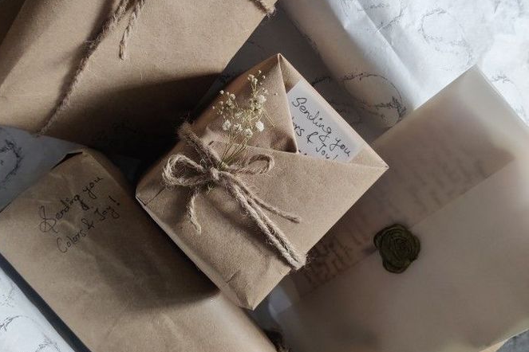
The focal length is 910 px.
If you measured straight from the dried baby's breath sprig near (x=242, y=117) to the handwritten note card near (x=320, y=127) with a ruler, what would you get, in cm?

~4.7 centimetres

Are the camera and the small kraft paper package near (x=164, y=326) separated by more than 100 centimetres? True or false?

false

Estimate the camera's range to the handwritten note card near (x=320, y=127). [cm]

I'd estimate 46.3 centimetres.

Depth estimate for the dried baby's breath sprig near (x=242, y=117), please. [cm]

It's about 44.0 centimetres away.

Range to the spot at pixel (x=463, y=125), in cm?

The depth is 48.4 centimetres.

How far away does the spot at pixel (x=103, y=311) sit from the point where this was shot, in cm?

Close to 48.0 centimetres.

